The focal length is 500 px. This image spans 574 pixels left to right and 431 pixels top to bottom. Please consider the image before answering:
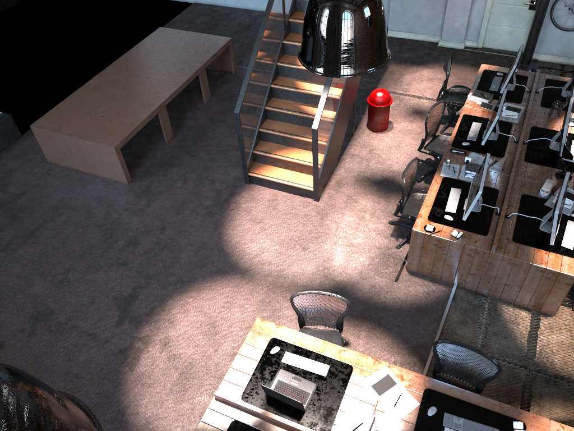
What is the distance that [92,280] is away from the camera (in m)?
6.45

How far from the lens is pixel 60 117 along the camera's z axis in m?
7.90

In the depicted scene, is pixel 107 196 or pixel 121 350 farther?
pixel 107 196

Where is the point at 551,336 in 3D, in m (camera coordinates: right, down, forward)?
(2.94, 1.34, 5.52)

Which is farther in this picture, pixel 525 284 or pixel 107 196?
pixel 107 196

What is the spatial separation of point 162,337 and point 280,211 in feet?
7.92

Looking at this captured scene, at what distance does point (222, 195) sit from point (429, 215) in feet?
10.1

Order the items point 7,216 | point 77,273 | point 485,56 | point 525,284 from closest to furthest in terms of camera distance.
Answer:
point 525,284 < point 77,273 < point 7,216 < point 485,56

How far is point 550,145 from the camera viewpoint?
260 inches

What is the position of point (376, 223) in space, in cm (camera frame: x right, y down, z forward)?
(124, 11, 687)

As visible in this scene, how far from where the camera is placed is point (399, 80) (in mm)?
9459

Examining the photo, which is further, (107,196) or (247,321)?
(107,196)

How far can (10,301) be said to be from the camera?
248 inches

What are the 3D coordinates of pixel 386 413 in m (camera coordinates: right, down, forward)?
(0.86, 1.70, 4.27)

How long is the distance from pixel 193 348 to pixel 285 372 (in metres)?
1.51

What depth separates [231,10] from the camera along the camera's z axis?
1222cm

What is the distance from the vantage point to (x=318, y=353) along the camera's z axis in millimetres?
4712

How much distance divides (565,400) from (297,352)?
2.78 metres

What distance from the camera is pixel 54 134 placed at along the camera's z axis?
25.1ft

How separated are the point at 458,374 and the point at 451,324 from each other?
1105 mm

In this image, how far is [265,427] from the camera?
426cm

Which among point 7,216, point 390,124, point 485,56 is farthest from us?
point 485,56

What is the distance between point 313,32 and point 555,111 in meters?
6.30
